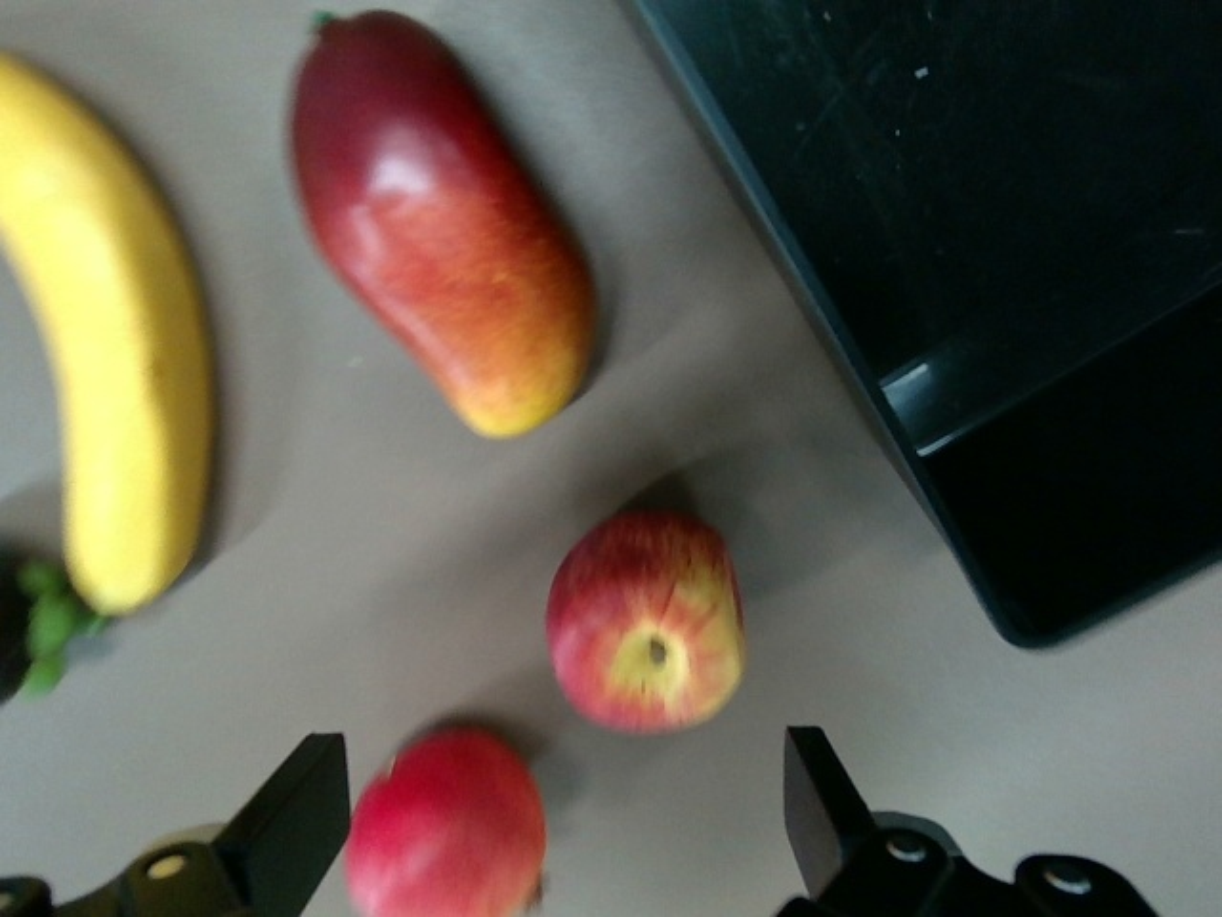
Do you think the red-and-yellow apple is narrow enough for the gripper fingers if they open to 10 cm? yes
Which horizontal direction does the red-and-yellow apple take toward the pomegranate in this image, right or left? left
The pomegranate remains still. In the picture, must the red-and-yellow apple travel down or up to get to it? down
